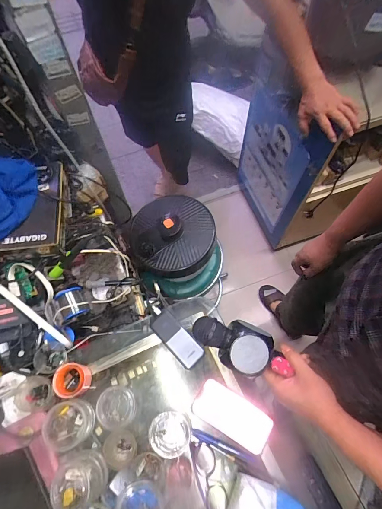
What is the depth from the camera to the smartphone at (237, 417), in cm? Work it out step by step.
Opposite edges: (198, 393), (268, 440)
Physical size parallel to the image plane ≈ 17.1 cm
Size in pixels = √((268 − 198)² + (440 − 393)²) = 84 px
Focal length ≈ 300 px
Distance = focal length × physical size / size in pixels = 300 × 17.1 / 84 = 61.1 cm
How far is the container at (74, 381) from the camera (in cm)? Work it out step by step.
Opposite edges: (52, 381), (91, 381)
Physical size parallel to the image plane ≈ 8.4 cm
Size in pixels = 91 − 52 = 39 px
Distance = focal length × physical size / size in pixels = 300 × 8.4 / 39 = 64.6 cm
